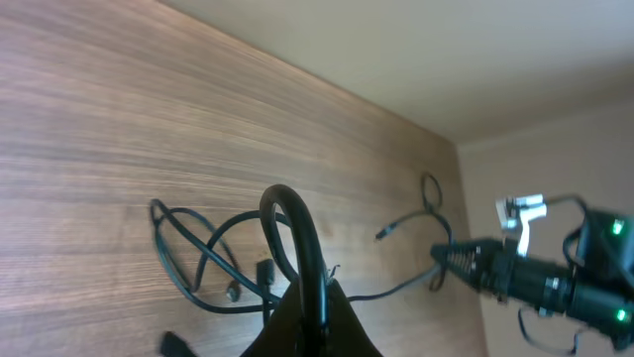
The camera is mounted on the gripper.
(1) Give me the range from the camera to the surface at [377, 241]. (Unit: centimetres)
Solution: around 65.4 centimetres
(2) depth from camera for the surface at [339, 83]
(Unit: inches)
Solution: around 26.1 inches
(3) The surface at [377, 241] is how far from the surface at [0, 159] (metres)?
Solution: around 0.568 metres
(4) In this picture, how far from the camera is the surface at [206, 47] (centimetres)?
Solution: around 46.9 centimetres
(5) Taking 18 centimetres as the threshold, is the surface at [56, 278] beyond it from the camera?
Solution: yep
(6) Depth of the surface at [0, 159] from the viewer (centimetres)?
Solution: around 29.2 centimetres
